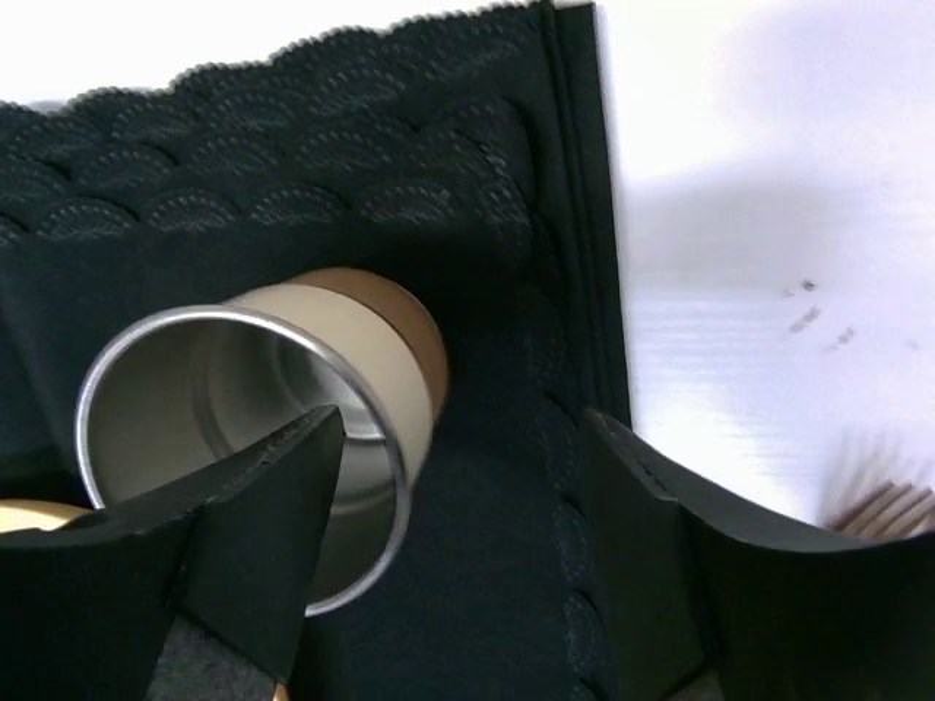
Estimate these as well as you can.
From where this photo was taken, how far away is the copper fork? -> The camera is 20.1 centimeters from the copper fork.
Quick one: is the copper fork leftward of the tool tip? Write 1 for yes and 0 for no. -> 0
